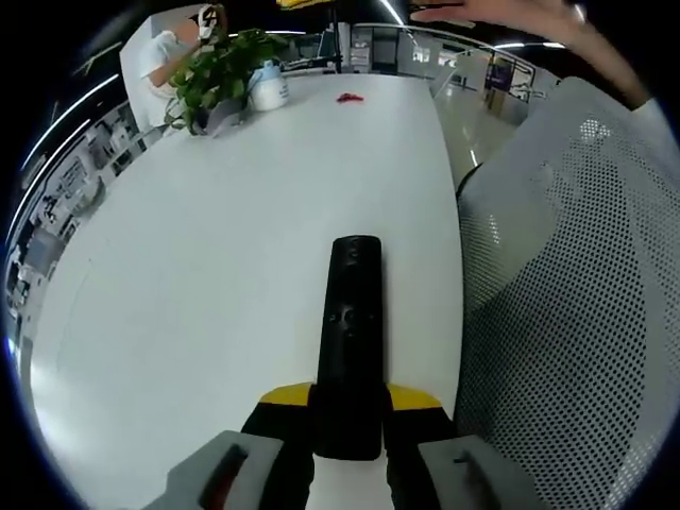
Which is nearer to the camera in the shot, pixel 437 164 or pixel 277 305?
pixel 277 305

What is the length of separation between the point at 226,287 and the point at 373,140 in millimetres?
289

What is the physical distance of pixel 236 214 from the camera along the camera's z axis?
0.712ft

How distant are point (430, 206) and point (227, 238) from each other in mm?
206

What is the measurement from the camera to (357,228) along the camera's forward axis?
19.5 centimetres

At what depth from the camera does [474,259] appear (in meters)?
0.171

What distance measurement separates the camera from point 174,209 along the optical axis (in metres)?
0.238

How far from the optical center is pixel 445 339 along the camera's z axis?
0.451ft

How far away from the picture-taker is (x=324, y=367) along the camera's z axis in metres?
0.112

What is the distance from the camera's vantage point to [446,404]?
113 millimetres

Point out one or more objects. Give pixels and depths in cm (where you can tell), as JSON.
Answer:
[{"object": "white worktop", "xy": [213, 245], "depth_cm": 19.3}, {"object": "black remote", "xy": [352, 340], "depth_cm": 11.5}, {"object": "potted plant", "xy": [217, 70]}]

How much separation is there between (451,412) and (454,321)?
0.064 m

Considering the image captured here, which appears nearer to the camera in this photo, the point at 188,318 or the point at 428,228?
the point at 188,318

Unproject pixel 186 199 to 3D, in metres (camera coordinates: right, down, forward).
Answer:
(-0.241, -0.108, 0.249)

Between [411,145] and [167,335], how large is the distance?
15.24 inches

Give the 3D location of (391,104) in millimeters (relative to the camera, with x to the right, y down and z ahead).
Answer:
(102, -428, 445)

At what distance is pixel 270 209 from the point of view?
8.51 inches

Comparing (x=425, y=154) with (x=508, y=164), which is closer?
(x=508, y=164)
